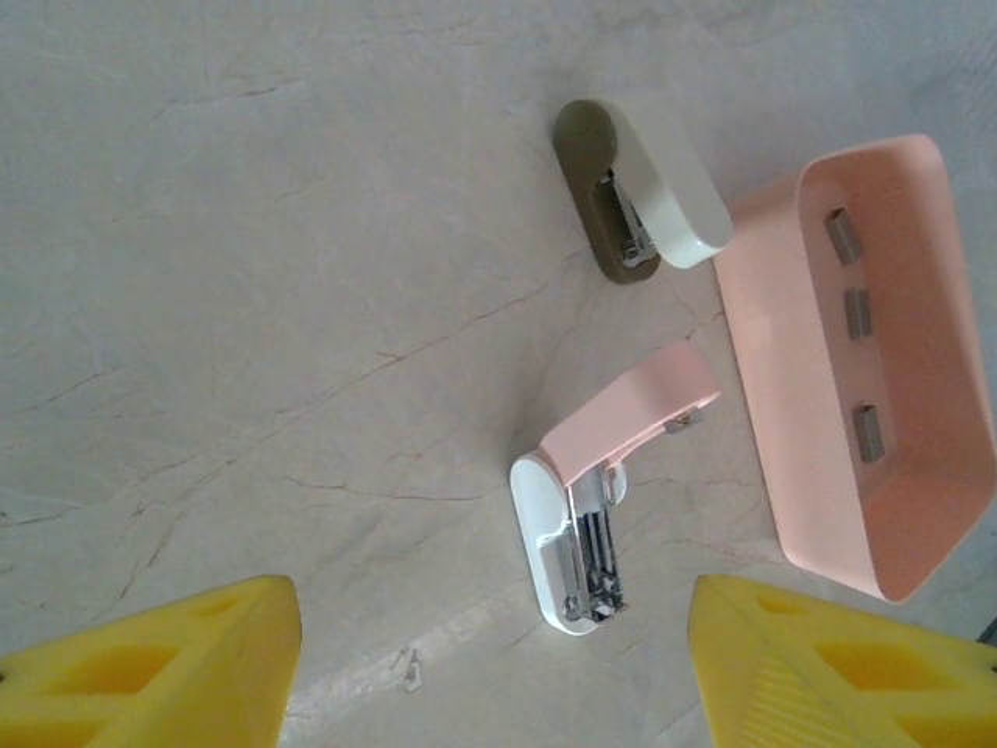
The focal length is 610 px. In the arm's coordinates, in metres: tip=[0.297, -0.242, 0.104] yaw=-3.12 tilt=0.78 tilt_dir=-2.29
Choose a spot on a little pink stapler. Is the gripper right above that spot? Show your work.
Little pink stapler: at (566, 483)
Going straight down, the gripper lands at: (315, 533)
Error right in the image ≈ 0.063 m
Error up in the image ≈ 0.012 m
Image right, in the arm's axes = (cos(yaw), sin(yaw)) = (cos(-3.12), sin(-3.12)) = (-1.000, -0.022)
Image up, in the arm's axes = (-sin(yaw), cos(yaw)) = (0.022, -1.000)
Move = error right × image right + error up × image up = 0.063 × (-1.000, -0.022) + 0.012 × (0.022, -1.000) = (-0.063, -0.013) m
Target = tip + move = (0.297, -0.242) + (-0.063, -0.013) = (0.234, -0.255) m
Distance to move = √((-0.063)² + (-0.013)²) = 0.064 m
Lined up (within 0.02 m)? 0.064 ≥ 0.02, so no
